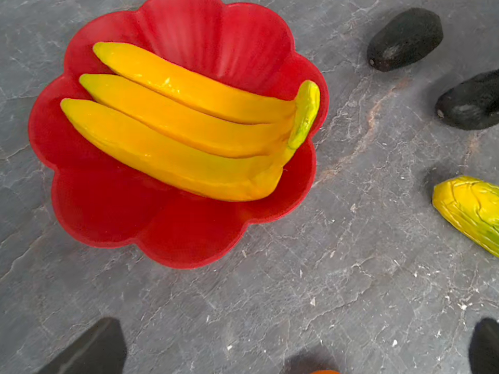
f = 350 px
(1) Because of the yellow-green fruit near (474, 205), which side of the frame is the safe lane, left or right?
Solution: left
(2) To fix the centring error on the yellow-green fruit near (474, 205), should the camera be rotated left or right?
Solution: right
